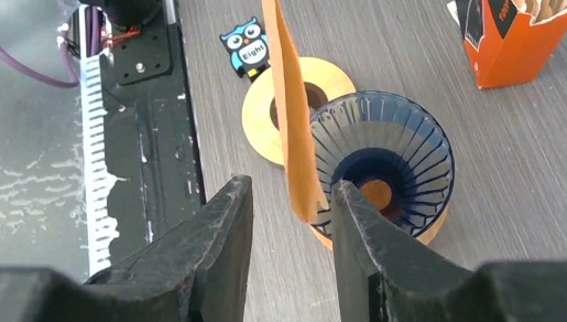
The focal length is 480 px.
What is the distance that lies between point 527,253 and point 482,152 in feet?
0.33

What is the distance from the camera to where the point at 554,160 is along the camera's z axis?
43.8 cm

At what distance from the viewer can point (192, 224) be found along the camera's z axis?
10.6 centimetres

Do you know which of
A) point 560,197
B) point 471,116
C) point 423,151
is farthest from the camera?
point 471,116

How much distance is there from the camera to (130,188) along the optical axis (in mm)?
521

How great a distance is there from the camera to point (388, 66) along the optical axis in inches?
19.83

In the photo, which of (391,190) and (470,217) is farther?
(470,217)

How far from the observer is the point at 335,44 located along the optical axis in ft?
1.72

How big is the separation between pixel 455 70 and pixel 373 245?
0.44 metres

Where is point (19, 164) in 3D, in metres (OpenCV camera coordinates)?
(-0.306, 0.004, 0.561)

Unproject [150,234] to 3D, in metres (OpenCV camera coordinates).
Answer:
(-0.137, 0.075, 0.502)

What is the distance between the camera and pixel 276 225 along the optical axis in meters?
0.48

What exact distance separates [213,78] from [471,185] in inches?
11.86

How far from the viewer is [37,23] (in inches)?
24.77

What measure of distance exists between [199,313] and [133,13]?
54.4 centimetres

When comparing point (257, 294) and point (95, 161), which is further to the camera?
point (95, 161)

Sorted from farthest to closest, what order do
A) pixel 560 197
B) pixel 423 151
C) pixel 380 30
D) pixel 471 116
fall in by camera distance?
pixel 380 30 > pixel 471 116 > pixel 560 197 > pixel 423 151

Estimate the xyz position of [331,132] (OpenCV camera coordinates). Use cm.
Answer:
(3.1, -1.8, 30.5)

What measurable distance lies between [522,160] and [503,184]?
0.100 ft

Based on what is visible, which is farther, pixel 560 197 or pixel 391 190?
pixel 560 197

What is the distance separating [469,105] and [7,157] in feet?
1.72

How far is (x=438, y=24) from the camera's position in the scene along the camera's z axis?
1.660ft

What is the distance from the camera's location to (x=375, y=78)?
0.50 metres
